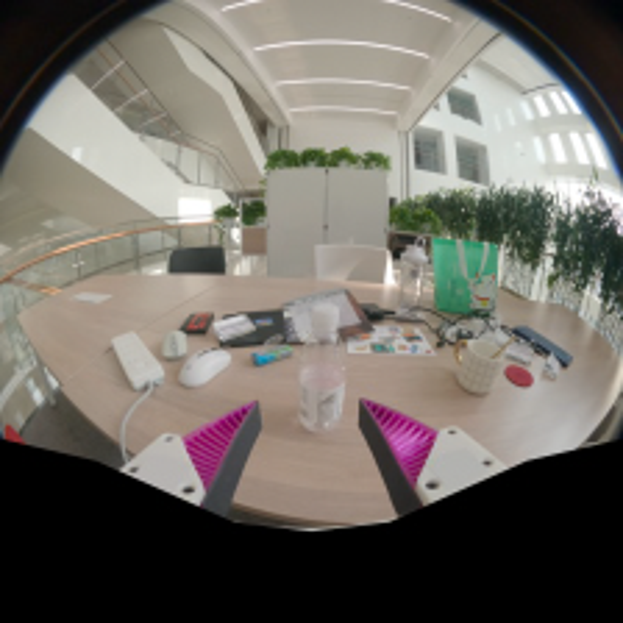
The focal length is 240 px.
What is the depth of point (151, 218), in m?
2.821
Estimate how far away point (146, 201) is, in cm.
255.5
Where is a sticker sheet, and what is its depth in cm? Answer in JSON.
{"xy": [385, 337], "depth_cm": 57.7}
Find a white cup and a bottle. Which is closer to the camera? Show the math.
White cup: at (479, 371), depth ≈ 33.7 cm
Bottle: at (321, 376), depth ≈ 27.8 cm
Comparison: 27.8 < 33.7
Closer to the camera: bottle
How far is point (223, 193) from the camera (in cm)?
472.2
